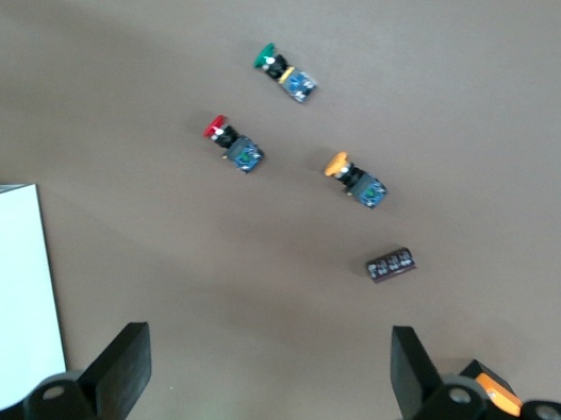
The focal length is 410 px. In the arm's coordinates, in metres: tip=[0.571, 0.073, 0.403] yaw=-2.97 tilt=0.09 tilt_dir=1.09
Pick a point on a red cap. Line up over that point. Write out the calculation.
Red cap: pixel (219, 120)
Spot straight below the gripper: (307, 173)
Gap right in the picture: about -0.111 m
Gap up in the picture: about 0.074 m
Picture right, in the arm's axes = (cos(yaw), sin(yaw)) = (cos(-2.97), sin(-2.97)) = (-0.985, -0.171)
Picture up, in the arm's axes = (-sin(yaw), cos(yaw)) = (0.171, -0.985)
Move = gap right * picture right + gap up * picture up = -0.111 * (-0.985, -0.171) + 0.074 * (0.171, -0.985) = (0.122, -0.054) m
New position = tip + move = (0.571, 0.073) + (0.122, -0.054) = (0.693, 0.019) m
Distance to move = sqrt(0.122^2 + (-0.054)^2) = 0.133 m
Lined up before moving (within 0.02 m)? 0.133 >= 0.02, so no
